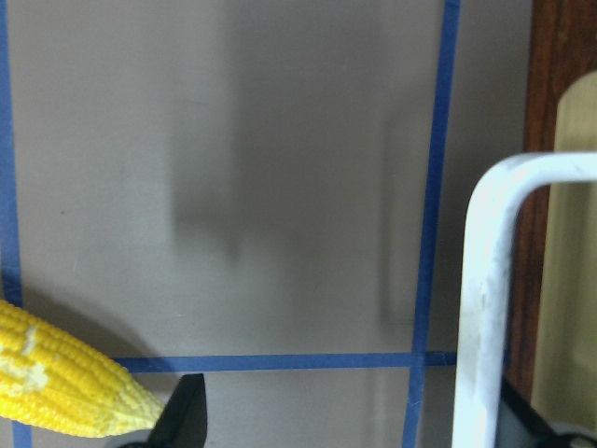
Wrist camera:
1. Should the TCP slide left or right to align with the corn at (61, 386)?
Left
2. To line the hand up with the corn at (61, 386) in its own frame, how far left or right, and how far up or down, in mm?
Left: 132 mm, down: 28 mm
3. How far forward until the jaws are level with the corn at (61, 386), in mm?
About 50 mm
